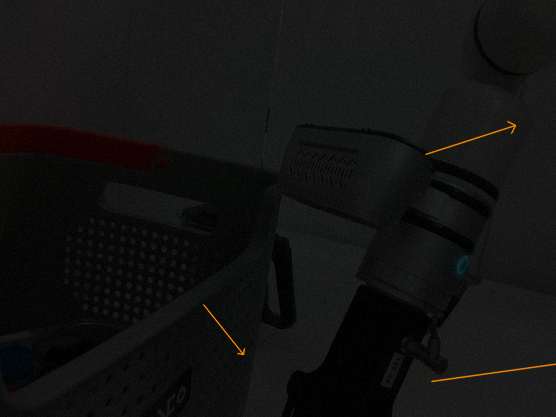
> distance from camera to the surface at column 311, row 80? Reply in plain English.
Along the camera's viewing axis, the surface at column 311, row 80 is 899 millimetres out.
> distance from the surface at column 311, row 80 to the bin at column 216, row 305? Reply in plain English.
The Euclidean distance from the surface at column 311, row 80 to the bin at column 216, row 305 measures 681 millimetres.
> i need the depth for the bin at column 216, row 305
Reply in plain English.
The bin at column 216, row 305 is at a depth of 283 millimetres.
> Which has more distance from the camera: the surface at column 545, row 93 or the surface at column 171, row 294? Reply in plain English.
Ranking the surface at column 171, row 294 and the surface at column 545, row 93 by depth, the farther comes out as the surface at column 545, row 93.
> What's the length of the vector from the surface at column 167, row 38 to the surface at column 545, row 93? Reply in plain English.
The straight-line distance between the surface at column 167, row 38 and the surface at column 545, row 93 is 543 millimetres.
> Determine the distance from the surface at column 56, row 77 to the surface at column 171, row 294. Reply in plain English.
The estimated distance from the surface at column 171, row 294 to the surface at column 56, row 77 is 224 millimetres.
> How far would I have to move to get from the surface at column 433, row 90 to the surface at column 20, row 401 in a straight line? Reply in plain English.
The estimated distance from the surface at column 20, row 401 to the surface at column 433, row 90 is 790 millimetres.
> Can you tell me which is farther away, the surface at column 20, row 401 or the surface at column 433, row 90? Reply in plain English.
Of the two, the surface at column 20, row 401 and the surface at column 433, row 90, the farther is the surface at column 433, row 90.
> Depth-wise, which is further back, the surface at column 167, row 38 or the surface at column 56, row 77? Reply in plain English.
Depth comparison of the surface at column 167, row 38 and the surface at column 56, row 77: the farther is the surface at column 167, row 38.
